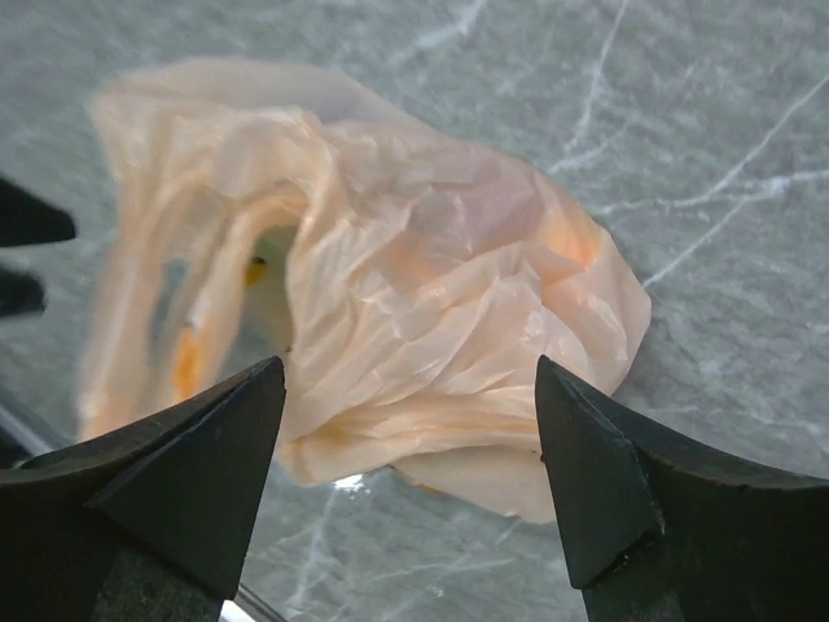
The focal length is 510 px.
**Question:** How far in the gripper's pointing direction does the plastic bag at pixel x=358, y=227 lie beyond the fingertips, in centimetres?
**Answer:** 8.8

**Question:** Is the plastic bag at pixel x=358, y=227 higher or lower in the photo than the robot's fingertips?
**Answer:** Higher.

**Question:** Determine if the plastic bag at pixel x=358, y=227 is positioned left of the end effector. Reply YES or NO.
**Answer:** YES.

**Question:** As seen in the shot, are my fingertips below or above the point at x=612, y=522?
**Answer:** Above.

